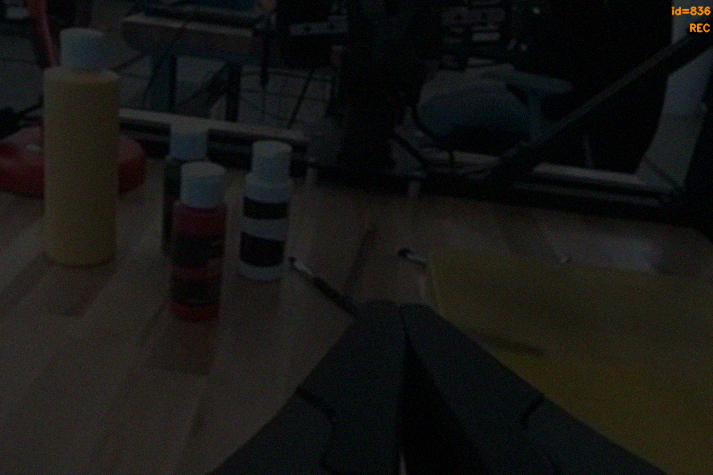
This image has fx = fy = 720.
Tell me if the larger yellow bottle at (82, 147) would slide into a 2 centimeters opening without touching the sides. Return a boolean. False
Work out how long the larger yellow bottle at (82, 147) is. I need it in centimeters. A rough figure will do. 17 centimeters
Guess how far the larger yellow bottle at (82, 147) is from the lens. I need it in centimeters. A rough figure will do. 49 centimeters
